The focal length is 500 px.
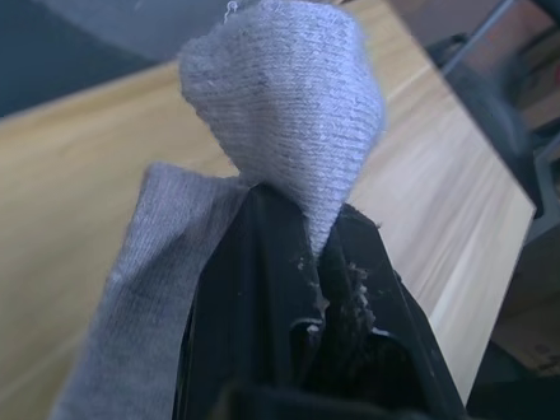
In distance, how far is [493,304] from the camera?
423 mm

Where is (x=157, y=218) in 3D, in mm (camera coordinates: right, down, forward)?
(-24, 2, 99)

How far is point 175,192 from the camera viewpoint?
0.100m

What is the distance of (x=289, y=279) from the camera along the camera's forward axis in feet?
0.213

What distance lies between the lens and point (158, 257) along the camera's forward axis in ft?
0.320

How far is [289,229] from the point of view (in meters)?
0.073

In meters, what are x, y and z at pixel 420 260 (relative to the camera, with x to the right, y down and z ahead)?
(0.107, 0.038, 0.394)

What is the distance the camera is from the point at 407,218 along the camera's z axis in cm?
40.7

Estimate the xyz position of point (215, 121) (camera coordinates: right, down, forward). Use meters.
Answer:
(-0.012, -0.016, 0.092)

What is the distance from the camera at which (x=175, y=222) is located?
0.325 feet

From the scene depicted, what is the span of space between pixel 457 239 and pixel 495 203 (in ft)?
0.313

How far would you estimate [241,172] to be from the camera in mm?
93

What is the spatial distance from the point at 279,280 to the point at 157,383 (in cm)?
4.4

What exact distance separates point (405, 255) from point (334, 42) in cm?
32.3

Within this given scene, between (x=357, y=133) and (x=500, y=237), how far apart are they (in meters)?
0.443

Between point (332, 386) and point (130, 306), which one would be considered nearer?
point (332, 386)

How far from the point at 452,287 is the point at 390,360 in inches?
14.26

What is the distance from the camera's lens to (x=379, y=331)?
62 millimetres

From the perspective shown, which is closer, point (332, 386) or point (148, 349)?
point (332, 386)
